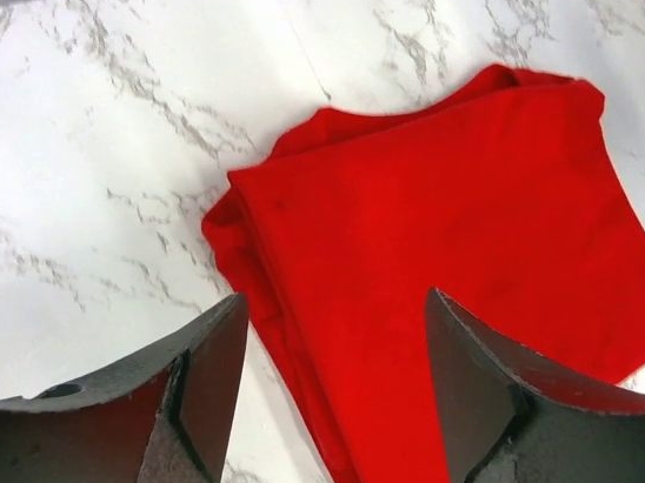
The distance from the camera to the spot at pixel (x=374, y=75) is 282 mm.
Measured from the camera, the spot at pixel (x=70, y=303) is 216 mm away.
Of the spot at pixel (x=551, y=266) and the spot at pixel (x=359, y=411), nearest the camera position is the spot at pixel (x=359, y=411).
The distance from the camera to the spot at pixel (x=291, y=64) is 265 mm.
